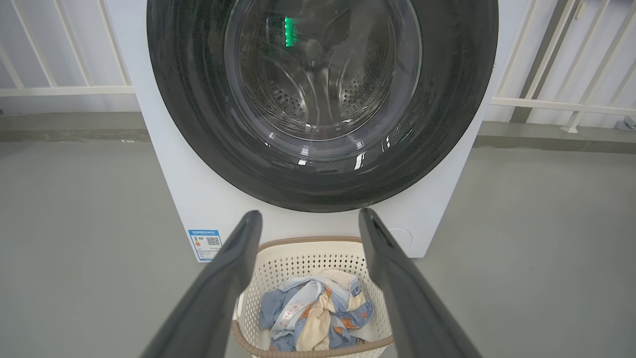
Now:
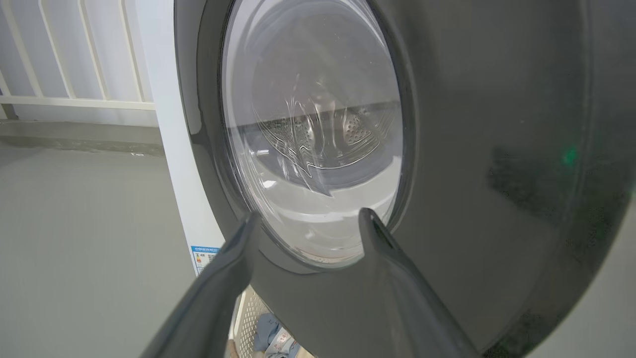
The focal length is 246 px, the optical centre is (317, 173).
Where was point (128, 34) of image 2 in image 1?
[104, 12]
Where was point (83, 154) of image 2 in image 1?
[73, 144]
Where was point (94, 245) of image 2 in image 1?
[91, 236]
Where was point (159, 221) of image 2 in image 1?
[156, 207]
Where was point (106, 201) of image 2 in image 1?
[100, 190]
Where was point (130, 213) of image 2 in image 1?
[126, 201]
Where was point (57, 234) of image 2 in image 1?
[53, 227]
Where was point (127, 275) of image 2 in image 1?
[128, 263]
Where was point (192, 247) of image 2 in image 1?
[189, 231]
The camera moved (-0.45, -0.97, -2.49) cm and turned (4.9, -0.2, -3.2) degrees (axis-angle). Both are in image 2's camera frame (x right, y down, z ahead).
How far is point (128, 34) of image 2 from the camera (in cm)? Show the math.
In image 1: (104, 12)
Lens distortion: too large to triangulate
Estimated depth ≈ 94.0 cm
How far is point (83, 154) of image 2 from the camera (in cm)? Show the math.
In image 1: (73, 144)
Lens distortion: too large to triangulate
Estimated depth ≈ 108.8 cm
